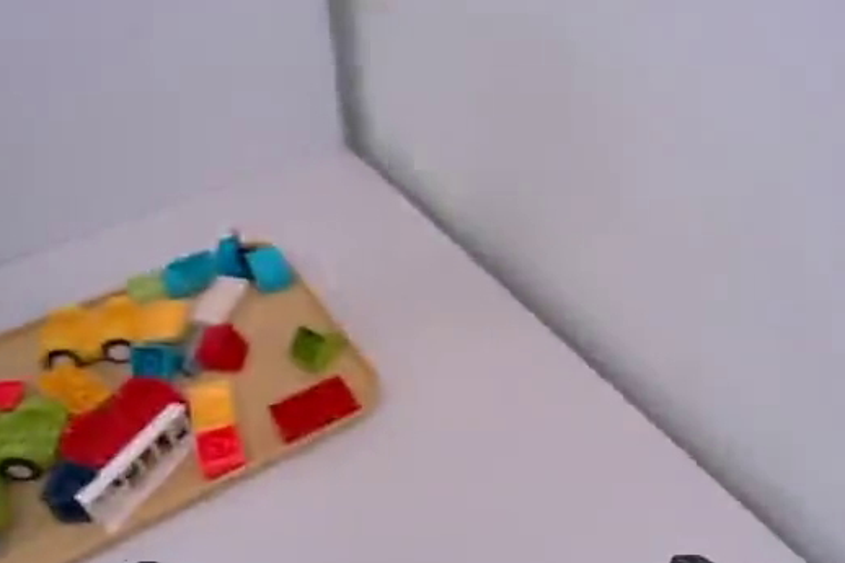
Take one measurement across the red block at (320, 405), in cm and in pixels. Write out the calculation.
True size: about 6.4 cm
Edges: (278, 425), (350, 391)
Size in the image = sqrt((350 - 278)^2 + (425 - 391)^2) = 80 px
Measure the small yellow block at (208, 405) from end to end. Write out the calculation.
True size: about 3.4 cm
Edges: (191, 408), (233, 401)
Size in the image = sqrt((233 - 191)^2 + (408 - 401)^2) = 43 px
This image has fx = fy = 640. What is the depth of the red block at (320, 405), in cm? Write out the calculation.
Distance = focal length * true size / size in the image = 640 * 6.4 / 80 = 51.2 cm
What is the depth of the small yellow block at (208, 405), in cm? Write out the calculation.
Distance = focal length * true size / size in the image = 640 * 3.4 / 43 = 50.6 cm
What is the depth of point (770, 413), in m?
0.452
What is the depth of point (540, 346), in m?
0.590
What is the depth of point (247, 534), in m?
0.466
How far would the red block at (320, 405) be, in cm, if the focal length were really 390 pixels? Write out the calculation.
Distance = focal length * true size / size in the image = 390 * 6.4 / 80 = 31.2 cm
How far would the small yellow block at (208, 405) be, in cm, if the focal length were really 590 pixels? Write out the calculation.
Distance = focal length * true size / size in the image = 590 * 3.4 / 43 = 46.7 cm
